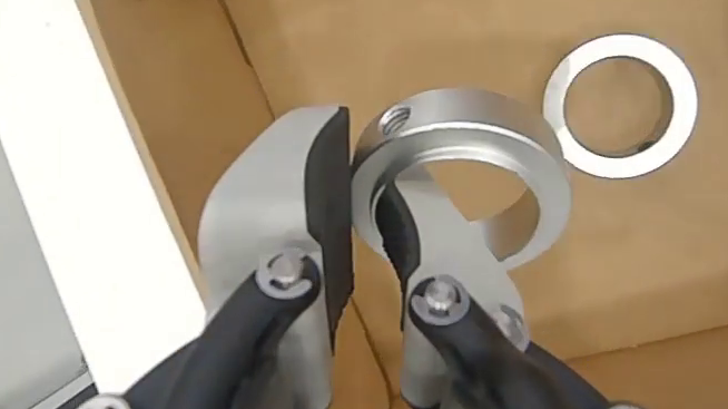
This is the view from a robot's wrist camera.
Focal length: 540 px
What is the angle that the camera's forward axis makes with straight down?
25°.
